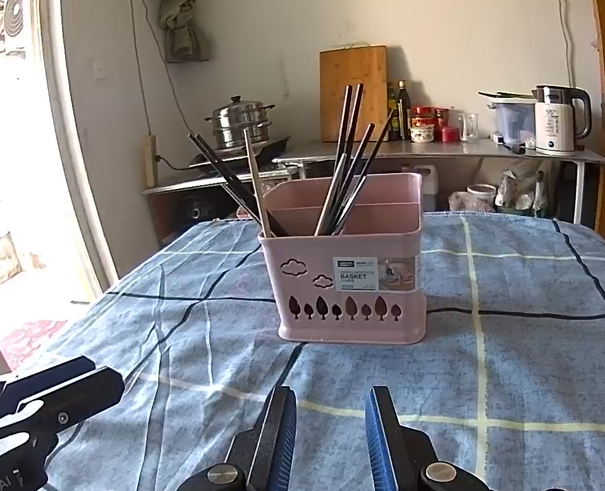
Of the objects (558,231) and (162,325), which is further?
(558,231)

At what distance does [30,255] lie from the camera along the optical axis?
10.693 ft

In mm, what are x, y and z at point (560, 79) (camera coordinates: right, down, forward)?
(1091, -775, 1316)

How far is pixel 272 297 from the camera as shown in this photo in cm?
47.0

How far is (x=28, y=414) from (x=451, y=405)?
272 millimetres

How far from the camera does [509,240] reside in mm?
527

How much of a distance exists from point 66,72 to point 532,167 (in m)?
1.878

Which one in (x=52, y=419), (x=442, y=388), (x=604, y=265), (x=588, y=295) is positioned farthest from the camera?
(x=604, y=265)

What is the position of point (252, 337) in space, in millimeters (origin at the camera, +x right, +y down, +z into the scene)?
(-51, 93, 386)

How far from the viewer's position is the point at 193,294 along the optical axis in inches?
20.20

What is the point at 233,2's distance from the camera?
5.497 ft

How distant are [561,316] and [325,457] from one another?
0.280 metres

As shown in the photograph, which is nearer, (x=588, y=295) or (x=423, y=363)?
(x=423, y=363)

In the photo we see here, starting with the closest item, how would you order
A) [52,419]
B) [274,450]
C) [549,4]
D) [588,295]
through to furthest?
[274,450], [52,419], [588,295], [549,4]

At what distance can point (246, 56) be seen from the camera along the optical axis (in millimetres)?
1775

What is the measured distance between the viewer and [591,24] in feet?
3.788

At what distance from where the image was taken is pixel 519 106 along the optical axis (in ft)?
4.090

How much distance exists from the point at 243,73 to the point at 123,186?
804 millimetres

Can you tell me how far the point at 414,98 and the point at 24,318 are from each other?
9.385ft

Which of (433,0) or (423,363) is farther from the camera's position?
(433,0)

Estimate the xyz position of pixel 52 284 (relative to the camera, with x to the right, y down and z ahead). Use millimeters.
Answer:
(-1984, 230, 2610)

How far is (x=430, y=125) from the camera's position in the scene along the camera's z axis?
1.521 meters

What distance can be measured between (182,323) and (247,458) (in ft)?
1.261
